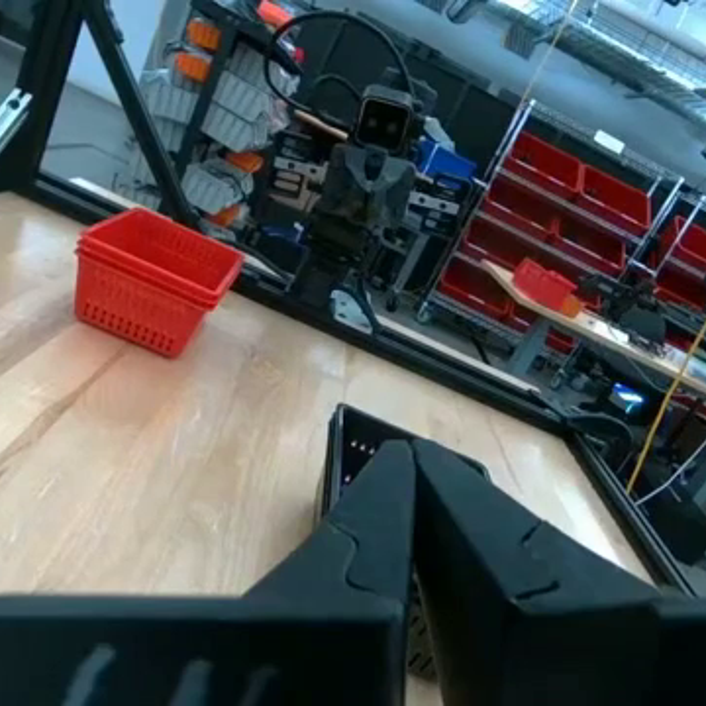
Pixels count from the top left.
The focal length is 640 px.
the on-screen vertical direction for getting the red basket at [157, 273] to the black basket at [357, 430] is down
For the black basket at [357, 430] to get to the red basket at [157, 273], it must be dragged across the image to the left.
